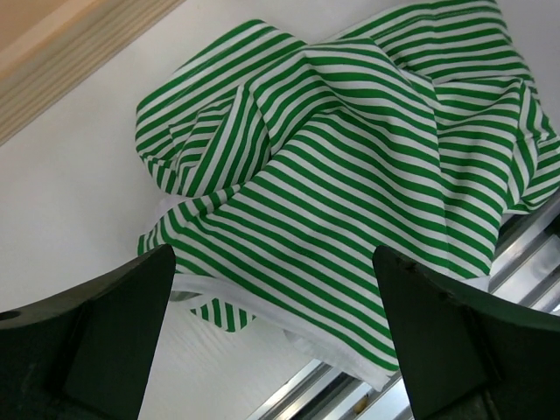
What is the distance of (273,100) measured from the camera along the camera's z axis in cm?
22.4

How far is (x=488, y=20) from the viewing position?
0.847 ft

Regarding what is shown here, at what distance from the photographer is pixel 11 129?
10.71 inches

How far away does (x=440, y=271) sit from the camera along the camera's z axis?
0.681ft

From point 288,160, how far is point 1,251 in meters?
0.24

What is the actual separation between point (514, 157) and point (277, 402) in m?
0.25

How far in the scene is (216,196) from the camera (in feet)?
0.71

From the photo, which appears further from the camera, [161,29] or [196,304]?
[161,29]

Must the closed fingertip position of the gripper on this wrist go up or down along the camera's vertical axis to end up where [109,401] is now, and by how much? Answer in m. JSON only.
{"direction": "down", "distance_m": 0.033}

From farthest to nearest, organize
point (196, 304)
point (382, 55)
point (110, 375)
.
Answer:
1. point (196, 304)
2. point (382, 55)
3. point (110, 375)

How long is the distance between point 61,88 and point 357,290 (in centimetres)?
27.7

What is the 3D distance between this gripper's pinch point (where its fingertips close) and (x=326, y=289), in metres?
0.08

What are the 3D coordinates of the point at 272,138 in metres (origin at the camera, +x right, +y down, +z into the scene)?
(-0.006, -0.050, 0.231)

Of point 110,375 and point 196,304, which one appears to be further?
point 196,304

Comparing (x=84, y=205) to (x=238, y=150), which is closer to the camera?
(x=238, y=150)

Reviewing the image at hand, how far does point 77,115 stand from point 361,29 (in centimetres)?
24.7

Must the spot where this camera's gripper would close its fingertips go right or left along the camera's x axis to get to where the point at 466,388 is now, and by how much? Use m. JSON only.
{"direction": "right", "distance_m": 0.046}

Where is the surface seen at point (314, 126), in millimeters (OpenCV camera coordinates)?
(22, -57, 224)

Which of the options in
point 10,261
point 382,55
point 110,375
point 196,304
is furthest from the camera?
point 10,261

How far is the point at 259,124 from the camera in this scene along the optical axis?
0.23m

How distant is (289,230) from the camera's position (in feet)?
0.73

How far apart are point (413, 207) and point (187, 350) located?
0.658 ft

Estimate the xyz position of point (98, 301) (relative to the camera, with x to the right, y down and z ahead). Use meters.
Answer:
(-0.048, 0.023, 0.088)

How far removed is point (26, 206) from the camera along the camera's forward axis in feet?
0.90

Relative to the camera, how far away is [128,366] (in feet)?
0.34

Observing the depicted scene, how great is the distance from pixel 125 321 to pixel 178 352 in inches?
7.30

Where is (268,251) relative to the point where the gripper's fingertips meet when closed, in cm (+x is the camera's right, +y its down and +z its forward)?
(-0.7, 0.6, 7.2)
